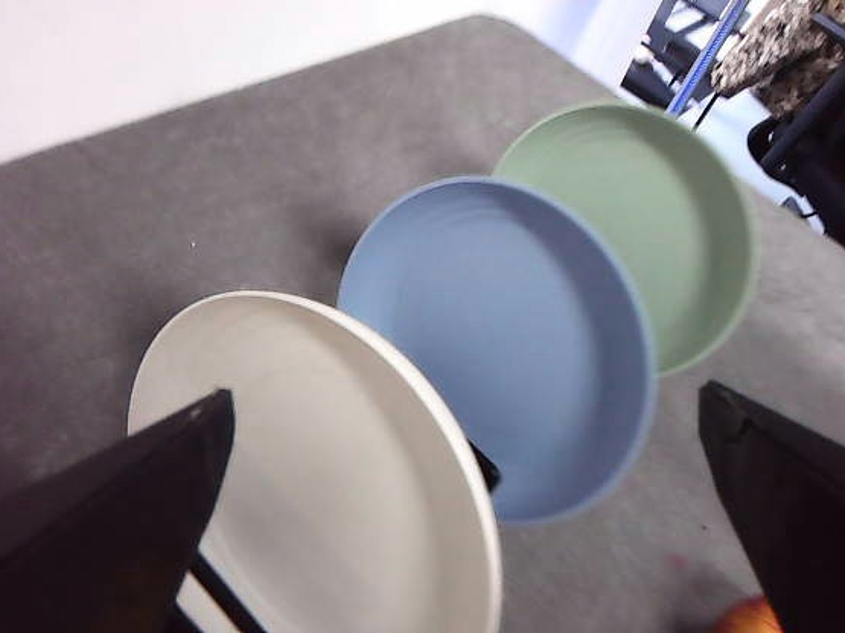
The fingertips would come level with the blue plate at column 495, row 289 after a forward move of 26 centimetres.
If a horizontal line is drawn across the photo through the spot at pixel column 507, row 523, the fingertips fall above it.
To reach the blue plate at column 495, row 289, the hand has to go right.
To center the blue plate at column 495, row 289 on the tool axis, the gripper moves 2 centimetres right and 8 centimetres down.
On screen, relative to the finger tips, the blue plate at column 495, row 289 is higher.
